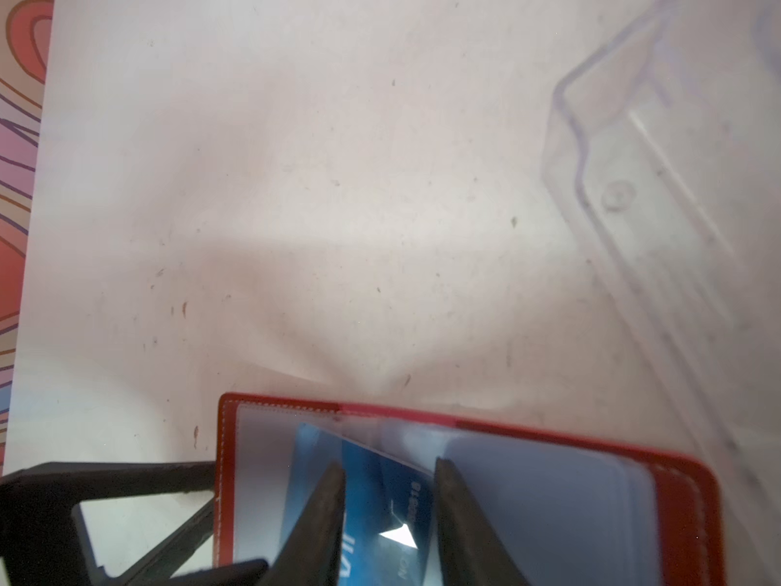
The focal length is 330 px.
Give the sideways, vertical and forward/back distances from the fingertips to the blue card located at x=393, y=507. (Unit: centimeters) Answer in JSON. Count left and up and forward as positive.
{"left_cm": -0.4, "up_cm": -1.6, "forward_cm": 0.2}
